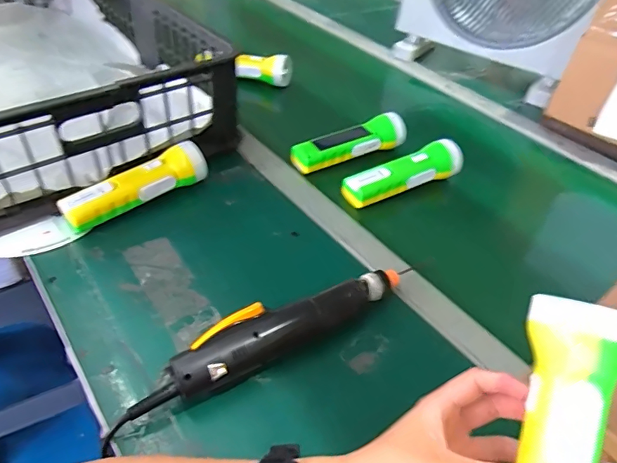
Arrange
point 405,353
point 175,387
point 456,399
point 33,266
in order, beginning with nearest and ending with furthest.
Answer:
point 456,399, point 175,387, point 405,353, point 33,266

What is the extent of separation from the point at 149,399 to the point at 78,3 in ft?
2.784

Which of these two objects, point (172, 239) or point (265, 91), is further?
point (265, 91)

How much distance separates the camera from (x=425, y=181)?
0.645 m

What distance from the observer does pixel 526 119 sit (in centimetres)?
85.4

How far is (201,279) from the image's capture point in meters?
0.499

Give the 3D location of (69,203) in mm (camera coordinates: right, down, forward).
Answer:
(-267, -31, 519)

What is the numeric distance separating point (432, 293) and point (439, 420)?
22.0cm

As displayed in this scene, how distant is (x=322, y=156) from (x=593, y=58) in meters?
0.459

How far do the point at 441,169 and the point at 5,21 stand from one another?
2.746ft

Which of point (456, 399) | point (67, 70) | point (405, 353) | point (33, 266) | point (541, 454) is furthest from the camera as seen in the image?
point (67, 70)

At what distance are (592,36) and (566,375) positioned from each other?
26.08 inches

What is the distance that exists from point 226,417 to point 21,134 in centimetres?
35.2

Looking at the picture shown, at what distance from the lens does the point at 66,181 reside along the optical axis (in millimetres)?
584

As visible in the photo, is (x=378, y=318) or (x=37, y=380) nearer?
(x=378, y=318)

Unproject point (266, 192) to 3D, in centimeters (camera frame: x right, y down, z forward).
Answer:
(-5.7, -5.2, 61.9)

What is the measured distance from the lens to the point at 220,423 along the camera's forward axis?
1.306ft

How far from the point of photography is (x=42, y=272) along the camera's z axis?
490mm

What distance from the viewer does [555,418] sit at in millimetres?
244

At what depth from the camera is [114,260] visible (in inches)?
20.01

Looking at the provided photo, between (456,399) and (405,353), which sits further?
(405,353)

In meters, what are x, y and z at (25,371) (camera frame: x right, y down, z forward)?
(-0.738, 0.366, 1.213)

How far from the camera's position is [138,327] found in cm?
44.9
